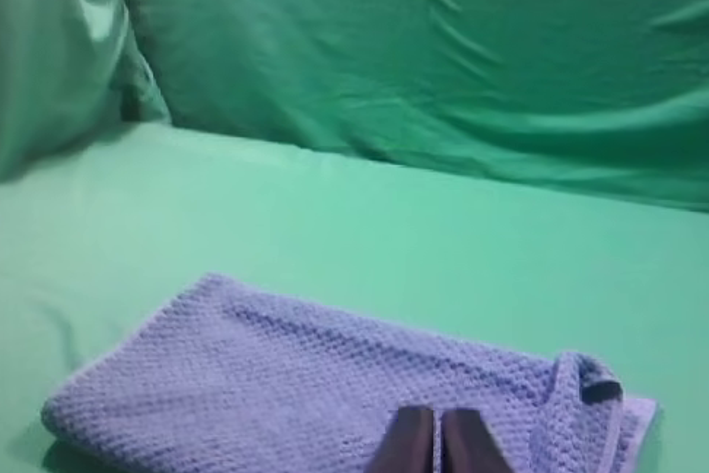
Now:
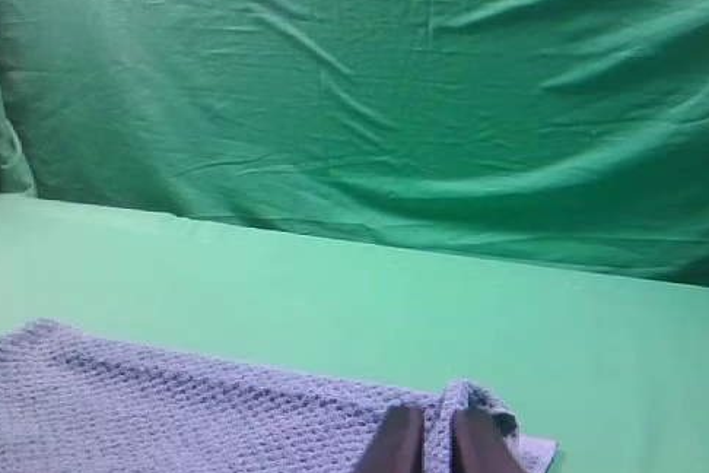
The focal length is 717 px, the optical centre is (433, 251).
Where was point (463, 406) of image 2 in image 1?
[574, 379]
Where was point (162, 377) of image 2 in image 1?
[316, 333]
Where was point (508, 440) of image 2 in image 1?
[612, 402]
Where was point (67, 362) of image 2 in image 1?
[237, 315]
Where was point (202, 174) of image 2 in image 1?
[318, 105]
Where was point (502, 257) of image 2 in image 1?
[606, 191]
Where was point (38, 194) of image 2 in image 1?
[173, 123]
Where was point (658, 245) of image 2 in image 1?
out of view
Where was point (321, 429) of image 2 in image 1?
[453, 390]
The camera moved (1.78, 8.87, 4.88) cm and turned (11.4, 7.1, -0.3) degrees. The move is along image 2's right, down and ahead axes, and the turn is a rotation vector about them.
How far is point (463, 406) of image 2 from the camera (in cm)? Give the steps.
Match in image 1: (574, 379)
Lens distortion: small
Without the rotation = (574, 379) rotated by (-11.4, -7.1, 0.3) degrees = (488, 531)
Shift in y = 531 − 406 = 125 px
Pixels from centre = 531 − 251 = 280 px
Depth = (focal length × move down − pixels from centre × move ahead) ÷ shift = (717 × 8.87 − 280 × 4.88) ÷ 125 = (6359.79 − 1366.4) ÷ 125 = 4993.39 ÷ 125 = 39.9 cm
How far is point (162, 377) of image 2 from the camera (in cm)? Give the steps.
Match in image 1: (316, 333)
Lens distortion: small
Without the rotation = (316, 333) rotated by (-11.4, -7.1, 0.3) degrees = (214, 487)
Shift in y = 487 − 377 = 110 px
Pixels from centre = 487 − 251 = 236 px
Depth = (focal length × move down − pixels from centre × move ahead) ÷ shift = (717 × 8.87 − 236 × 4.88) ÷ 110 = (6359.79 − 1151.68) ÷ 110 = 5208.11 ÷ 110 = 47.3 cm
